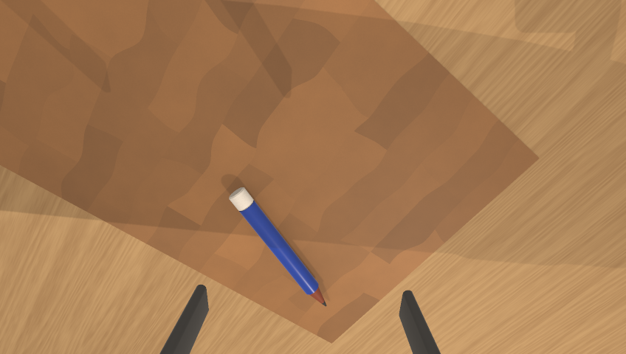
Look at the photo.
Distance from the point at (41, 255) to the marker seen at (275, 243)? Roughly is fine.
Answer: Close to 220 mm.
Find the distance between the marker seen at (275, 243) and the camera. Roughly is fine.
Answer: Roughly 234 mm.
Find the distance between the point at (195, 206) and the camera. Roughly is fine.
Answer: 236 mm, roughly.
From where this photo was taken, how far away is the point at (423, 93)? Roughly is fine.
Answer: I'd say 202 mm.
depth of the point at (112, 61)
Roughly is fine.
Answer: Around 193 mm.
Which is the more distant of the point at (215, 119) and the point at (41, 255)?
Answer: It would be the point at (41, 255).
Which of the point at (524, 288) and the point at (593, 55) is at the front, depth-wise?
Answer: The point at (593, 55) is the nearer one.
